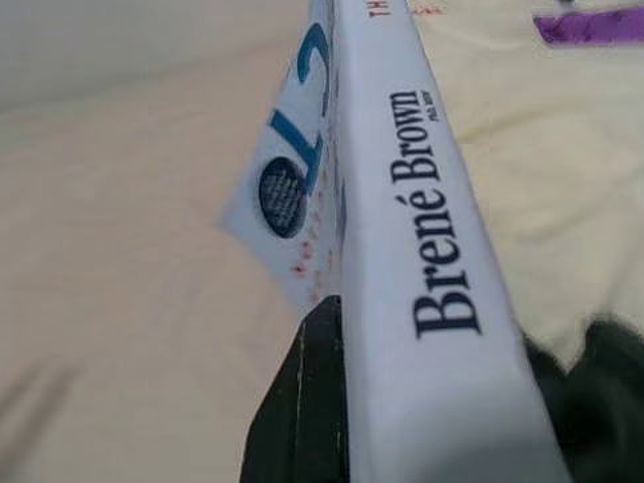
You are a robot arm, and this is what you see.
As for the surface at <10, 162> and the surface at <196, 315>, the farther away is the surface at <10, 162>.
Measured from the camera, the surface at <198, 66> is 35.9 inches away.
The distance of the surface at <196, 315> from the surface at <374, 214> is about 13.9 inches.
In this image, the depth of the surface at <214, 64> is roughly 35.1 inches.
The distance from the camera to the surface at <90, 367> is 15.8 inches.
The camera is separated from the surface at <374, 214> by 2.9 inches.
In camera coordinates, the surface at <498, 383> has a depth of 2.4 inches.
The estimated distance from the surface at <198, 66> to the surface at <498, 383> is 36.9 inches.
